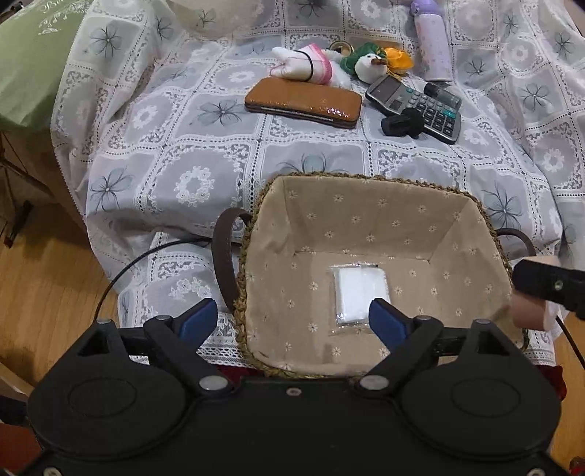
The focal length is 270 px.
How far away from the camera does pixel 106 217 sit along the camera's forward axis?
278mm

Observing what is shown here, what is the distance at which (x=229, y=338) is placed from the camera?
0.201 meters

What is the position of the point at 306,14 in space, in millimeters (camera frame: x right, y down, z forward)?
(21, -459, 416)

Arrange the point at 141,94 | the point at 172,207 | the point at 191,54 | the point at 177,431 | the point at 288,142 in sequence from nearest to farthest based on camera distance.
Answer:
the point at 177,431
the point at 172,207
the point at 288,142
the point at 141,94
the point at 191,54

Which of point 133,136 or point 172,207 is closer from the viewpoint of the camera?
point 172,207

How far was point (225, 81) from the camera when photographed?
392mm

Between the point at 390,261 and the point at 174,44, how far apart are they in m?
0.599

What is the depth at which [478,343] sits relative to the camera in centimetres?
7.4

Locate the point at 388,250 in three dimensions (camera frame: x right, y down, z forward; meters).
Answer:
(0.109, 0.013, 0.308)

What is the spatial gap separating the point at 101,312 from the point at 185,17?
937mm

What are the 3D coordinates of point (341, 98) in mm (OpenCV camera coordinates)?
(62, -191, 330)

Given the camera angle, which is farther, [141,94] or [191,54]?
[191,54]

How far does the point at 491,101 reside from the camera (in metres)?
0.397

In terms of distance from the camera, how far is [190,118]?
321 mm

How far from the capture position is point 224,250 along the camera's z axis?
0.174m

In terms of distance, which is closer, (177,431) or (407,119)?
(177,431)

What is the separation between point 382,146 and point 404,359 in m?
0.270

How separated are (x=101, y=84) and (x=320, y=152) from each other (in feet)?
1.222

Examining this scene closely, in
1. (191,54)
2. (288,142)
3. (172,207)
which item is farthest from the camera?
(191,54)

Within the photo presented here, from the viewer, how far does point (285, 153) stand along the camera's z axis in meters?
0.281

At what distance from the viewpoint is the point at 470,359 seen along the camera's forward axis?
0.200 feet

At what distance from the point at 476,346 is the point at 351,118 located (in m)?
0.303

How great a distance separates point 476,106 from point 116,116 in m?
0.644
